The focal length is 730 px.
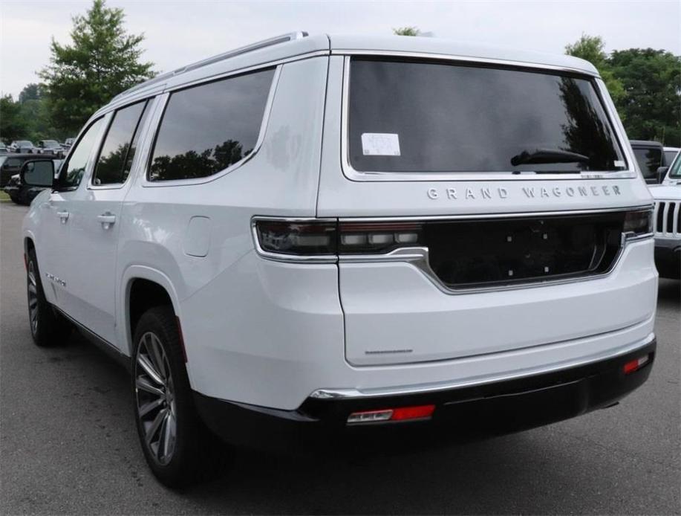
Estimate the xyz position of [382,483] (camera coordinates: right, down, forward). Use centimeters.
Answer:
(20, 107, 344)

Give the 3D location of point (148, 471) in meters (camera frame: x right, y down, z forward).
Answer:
(-0.95, 1.05, 3.60)

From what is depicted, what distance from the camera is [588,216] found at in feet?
9.85

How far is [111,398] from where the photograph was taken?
475 cm

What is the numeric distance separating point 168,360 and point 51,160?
3198 millimetres

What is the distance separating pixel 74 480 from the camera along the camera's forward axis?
11.5ft

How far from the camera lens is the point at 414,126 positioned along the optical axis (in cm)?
271

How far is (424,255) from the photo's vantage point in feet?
8.45

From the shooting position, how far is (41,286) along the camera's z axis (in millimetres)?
5879

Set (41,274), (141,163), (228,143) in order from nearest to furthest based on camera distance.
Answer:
1. (228,143)
2. (141,163)
3. (41,274)

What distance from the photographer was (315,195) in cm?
248

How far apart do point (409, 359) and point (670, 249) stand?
231 inches

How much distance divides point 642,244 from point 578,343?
638 mm

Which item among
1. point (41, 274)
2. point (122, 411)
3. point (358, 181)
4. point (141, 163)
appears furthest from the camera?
point (41, 274)

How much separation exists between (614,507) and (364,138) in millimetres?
2003

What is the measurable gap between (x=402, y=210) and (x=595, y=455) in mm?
2081

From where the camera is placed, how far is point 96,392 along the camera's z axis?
16.0ft

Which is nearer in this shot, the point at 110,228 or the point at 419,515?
the point at 419,515

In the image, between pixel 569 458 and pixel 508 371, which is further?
pixel 569 458

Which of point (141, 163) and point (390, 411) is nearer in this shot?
point (390, 411)

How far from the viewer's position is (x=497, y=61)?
2.96 metres

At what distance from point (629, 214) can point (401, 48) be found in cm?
125

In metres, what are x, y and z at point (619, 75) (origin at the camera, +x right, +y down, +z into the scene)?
(25.52, -16.66, 66.38)
